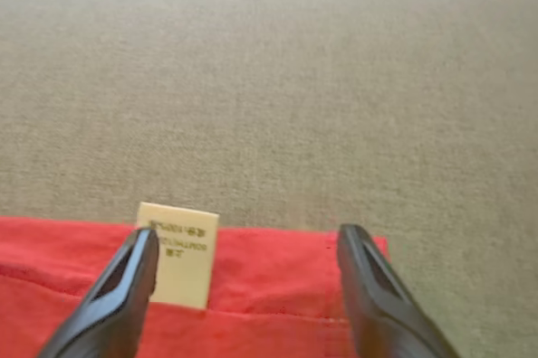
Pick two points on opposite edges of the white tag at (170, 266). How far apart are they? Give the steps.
Real span ≈ 3.3 cm
Edges: (165, 303), (179, 208)
Span in the image = √((179 - 165)² + (303 - 208)²) = 96 px
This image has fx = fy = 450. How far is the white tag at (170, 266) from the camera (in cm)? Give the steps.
Distance = focal length × real span / span in the image = 450 × 3.3 / 96 = 15.5 cm
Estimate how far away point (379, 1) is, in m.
0.288
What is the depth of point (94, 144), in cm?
21.5
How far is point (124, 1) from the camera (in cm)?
29.7
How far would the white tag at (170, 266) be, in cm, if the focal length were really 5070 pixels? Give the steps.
Distance = focal length × real span / span in the image = 5070 × 3.3 / 96 = 174.3 cm
